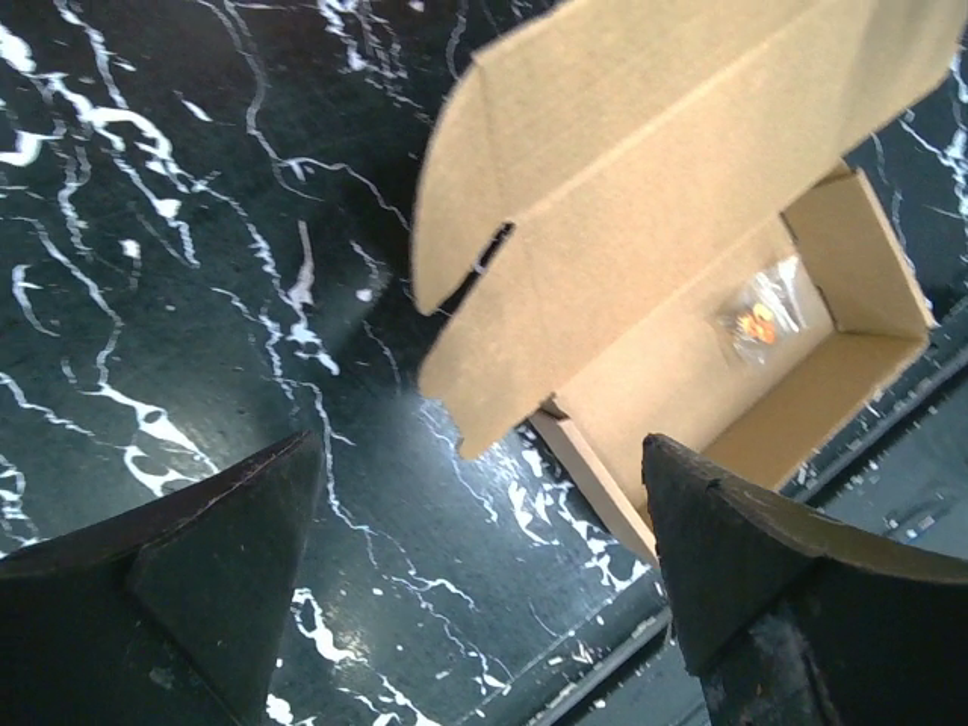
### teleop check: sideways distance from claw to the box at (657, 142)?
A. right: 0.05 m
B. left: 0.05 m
A. right: 0.05 m

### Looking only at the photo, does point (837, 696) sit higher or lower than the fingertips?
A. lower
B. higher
A. lower

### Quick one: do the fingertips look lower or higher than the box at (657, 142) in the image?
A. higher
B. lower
B. lower

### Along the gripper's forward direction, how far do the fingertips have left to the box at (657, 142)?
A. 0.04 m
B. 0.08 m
B. 0.08 m

